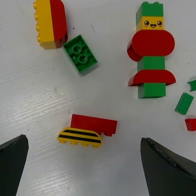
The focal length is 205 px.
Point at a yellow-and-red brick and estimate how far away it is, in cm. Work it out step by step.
Location: (51, 21)
Endpoints: (36, 23), (66, 20)
Size in the image = sqrt((66 - 36)**2 + (23 - 20)**2) = 30 px
Real size ~ 4.2 cm
Distance = focal length * real size / size in the image = 205 * 4.2 / 30 = 28.7 cm
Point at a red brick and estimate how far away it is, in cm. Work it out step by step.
Location: (93, 123)
Endpoints: (71, 121), (116, 129)
Size in the image = sqrt((116 - 71)**2 + (129 - 121)**2) = 46 px
Real size ~ 6.4 cm
Distance = focal length * real size / size in the image = 205 * 6.4 / 46 = 28.5 cm
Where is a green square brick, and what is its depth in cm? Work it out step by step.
Location: (80, 54)
Endpoints: (71, 40), (88, 68)
Size in the image = sqrt((88 - 71)**2 + (68 - 40)**2) = 33 px
Real size ~ 4.7 cm
Distance = focal length * real size / size in the image = 205 * 4.7 / 33 = 29.2 cm
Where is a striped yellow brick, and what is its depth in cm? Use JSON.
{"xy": [79, 136], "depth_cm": 28.2}
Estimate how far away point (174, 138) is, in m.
0.322
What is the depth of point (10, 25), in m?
0.307
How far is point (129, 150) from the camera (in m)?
0.317
